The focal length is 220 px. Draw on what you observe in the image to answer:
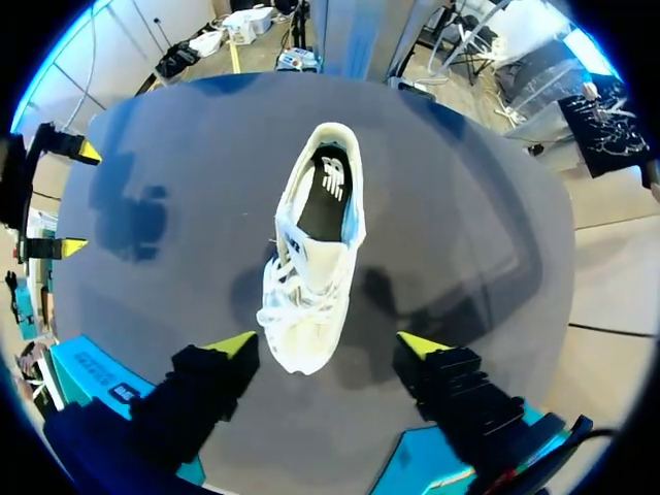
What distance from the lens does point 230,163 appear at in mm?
297

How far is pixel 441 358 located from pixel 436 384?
0.012 meters

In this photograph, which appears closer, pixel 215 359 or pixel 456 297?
pixel 215 359

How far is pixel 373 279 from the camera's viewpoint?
0.297 meters

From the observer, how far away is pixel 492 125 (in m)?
1.219

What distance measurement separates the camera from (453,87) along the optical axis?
1.225 metres

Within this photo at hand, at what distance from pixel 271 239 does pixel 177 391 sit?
0.253 meters

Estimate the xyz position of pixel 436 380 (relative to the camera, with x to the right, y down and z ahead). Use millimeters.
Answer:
(42, 50, 67)

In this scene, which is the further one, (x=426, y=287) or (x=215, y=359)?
(x=426, y=287)

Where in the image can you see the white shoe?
(316, 257)

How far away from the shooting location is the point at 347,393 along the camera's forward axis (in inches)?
11.14

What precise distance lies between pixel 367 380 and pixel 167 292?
0.343m

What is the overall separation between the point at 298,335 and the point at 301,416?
18.3 centimetres

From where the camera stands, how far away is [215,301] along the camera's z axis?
0.282 meters

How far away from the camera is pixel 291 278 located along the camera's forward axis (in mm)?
202

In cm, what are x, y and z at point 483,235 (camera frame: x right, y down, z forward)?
(27.3, -3.0, 31.3)

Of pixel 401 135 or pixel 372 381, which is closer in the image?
pixel 372 381

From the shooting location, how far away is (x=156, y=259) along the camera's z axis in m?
0.280
